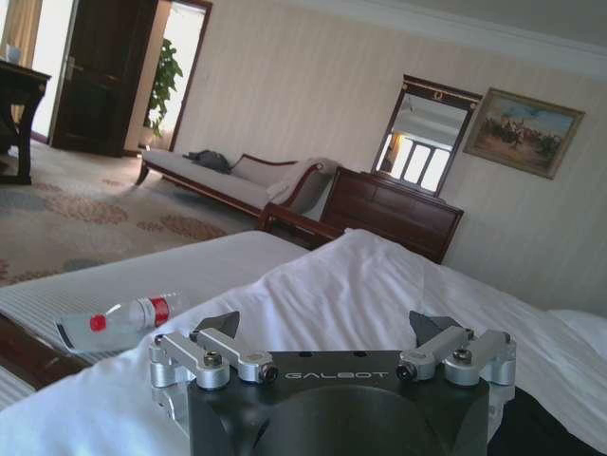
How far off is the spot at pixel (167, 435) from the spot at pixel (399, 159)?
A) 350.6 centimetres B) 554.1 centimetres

A) 350.6 centimetres

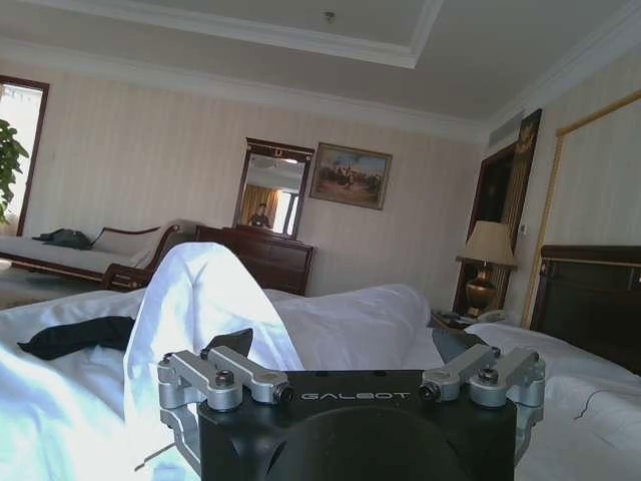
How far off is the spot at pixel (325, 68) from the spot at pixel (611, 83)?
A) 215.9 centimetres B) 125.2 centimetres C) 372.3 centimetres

A) 215.9 centimetres

